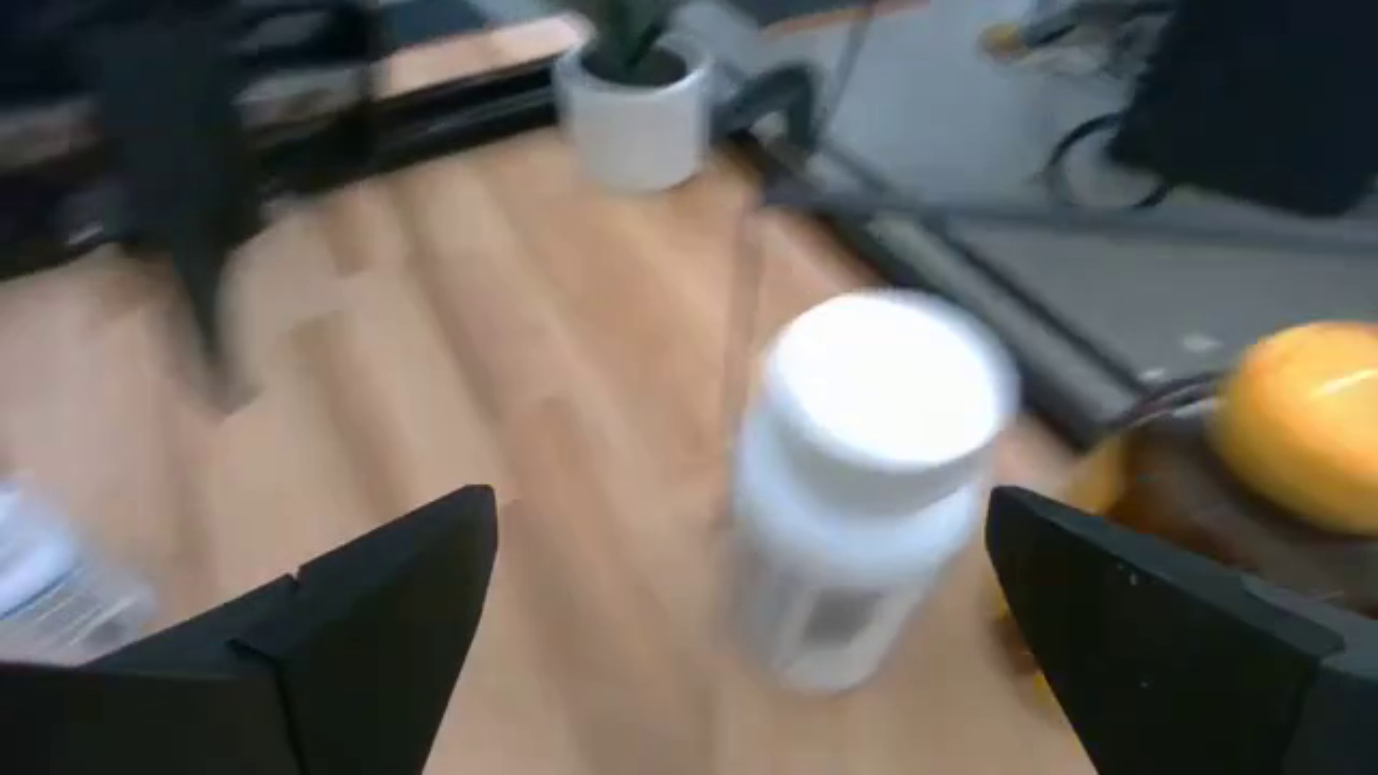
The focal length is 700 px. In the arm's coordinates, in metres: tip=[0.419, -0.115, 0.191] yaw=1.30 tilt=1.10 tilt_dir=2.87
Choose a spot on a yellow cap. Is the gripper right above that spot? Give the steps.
Yellow cap: pixel (1295, 429)
Going straight down, the gripper lands: below the image
Gap right in the image ≈ 0.115 m
Gap up in the image ≈ 0.029 m
Image right, in the arm's axes = (cos(yaw), sin(yaw)) = (cos(1.30), sin(1.30)) = (0.267, 0.964)
Image up, in the arm's axes = (-sin(yaw), cos(yaw)) = (-0.964, 0.267)
Move = gap right · image right + gap up · image up = 0.115 · (0.267, 0.964) + 0.029 · (-0.964, 0.267) = (0.003, 0.119) m
New position = tip + move = (0.419, -0.115) + (0.003, 0.119) = (0.422, 0.004) m
Distance to move = √(0.003² + 0.119²) = 0.119 m
Lined up (within 0.02 m)? 0.119 ≥ 0.02, so no
